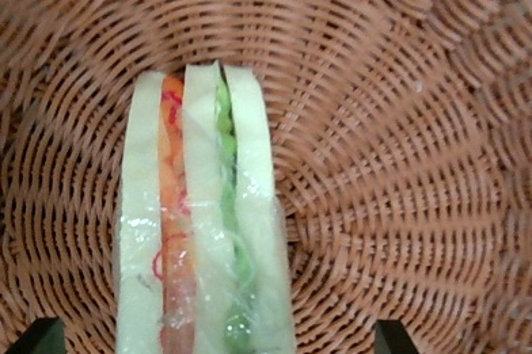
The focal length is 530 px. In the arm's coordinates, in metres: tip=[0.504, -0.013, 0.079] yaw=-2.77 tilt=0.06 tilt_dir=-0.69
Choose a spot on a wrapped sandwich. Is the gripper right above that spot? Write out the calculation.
Wrapped sandwich: at (201, 288)
Spot straight below the gripper: (223, 327)
Gap right in the image ~ -0.005 m
Gap up in the image ~ 0.018 m
Image right, in the arm's axes = (cos(yaw), sin(yaw)) = (cos(-2.77), sin(-2.77)) = (-0.932, -0.363)
Image up, in the arm's axes = (-sin(yaw), cos(yaw)) = (0.363, -0.932)
Move = gap right * image right + gap up * image up = -0.005 * (-0.932, -0.363) + 0.018 * (0.363, -0.932) = (0.011, -0.015) m
Target = tip + move = (0.504, -0.013) + (0.011, -0.015) = (0.515, -0.028) m
Distance to move = sqrt(0.011**2 + (-0.015)**2) = 0.019 m
Lined up (within 0.02 m)? 0.019 < 0.02, so yes
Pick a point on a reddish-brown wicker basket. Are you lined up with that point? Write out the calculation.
Reddish-brown wicker basket: at (477, 152)
Spot straight below the gripper: (223, 327)
Gap right in the image ~ 0.101 m
Gap up in the image ~ 0.047 m
Image right, in the arm's axes = (cos(yaw), sin(yaw)) = (cos(-2.77), sin(-2.77)) = (-0.932, -0.363)
Image up, in the arm's axes = (-sin(yaw), cos(yaw)) = (0.363, -0.932)
Move = gap right * image right + gap up * image up = 0.101 * (-0.932, -0.363) + 0.047 * (0.363, -0.932) = (-0.077, -0.080) m
Target = tip + move = (0.504, -0.013) + (-0.077, -0.080) = (0.427, -0.093) m
Distance to move = sqrt((-0.077)**2 + (-0.080)**2) = 0.111 m
Lined up (within 0.02 m)? 0.111 >= 0.02, so no
